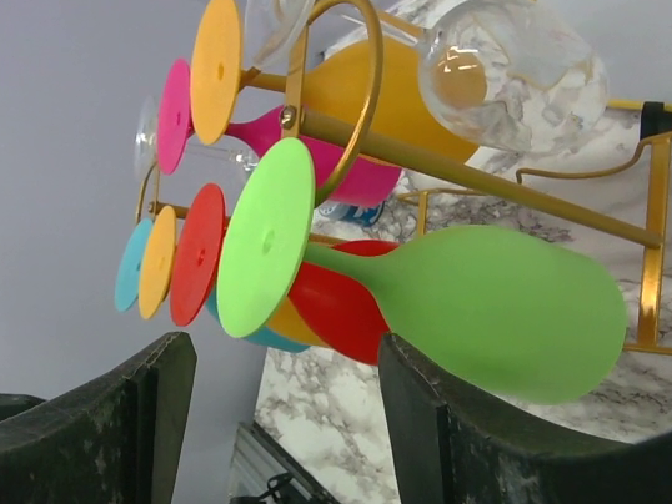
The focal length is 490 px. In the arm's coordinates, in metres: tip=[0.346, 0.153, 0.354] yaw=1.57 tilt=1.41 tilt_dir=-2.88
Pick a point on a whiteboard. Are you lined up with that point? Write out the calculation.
Whiteboard: pixel (638, 20)
Spot straight below the gripper: (543, 380)
Error right in the picture ≈ 0.036 m
Error up in the picture ≈ 0.279 m
Picture right, in the arm's axes = (cos(yaw), sin(yaw)) = (cos(1.57), sin(1.57)) = (0.001, 1.000)
Picture up, in the arm's axes = (-sin(yaw), cos(yaw)) = (-1.000, 0.001)
Move = error right × picture right + error up × picture up = 0.036 × (0.001, 1.000) + 0.279 × (-1.000, 0.001) = (-0.279, 0.036) m
New position = tip + move = (0.346, 0.153) + (-0.279, 0.036) = (0.067, 0.189) m
Distance to move = √((-0.279)² + 0.036²) = 0.281 m
Lined up (within 0.02 m)? 0.281 ≥ 0.02, so no
